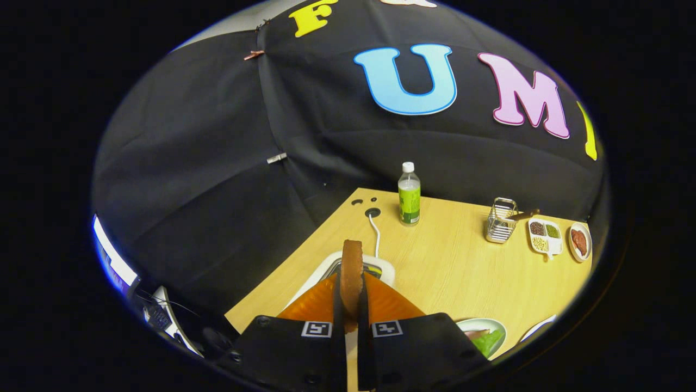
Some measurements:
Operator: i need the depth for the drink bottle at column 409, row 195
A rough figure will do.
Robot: Depth: 19 in.
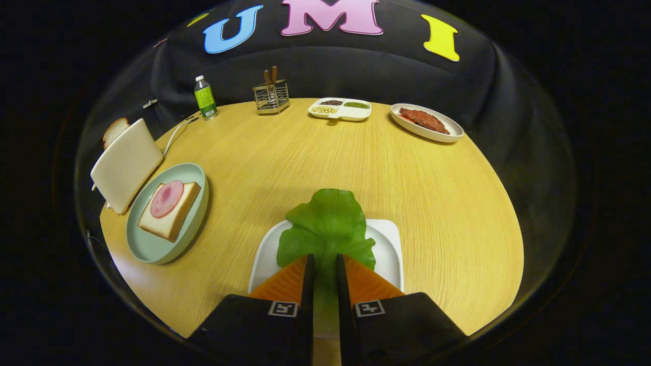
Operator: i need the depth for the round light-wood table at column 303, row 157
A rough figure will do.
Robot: Depth: 11 in.
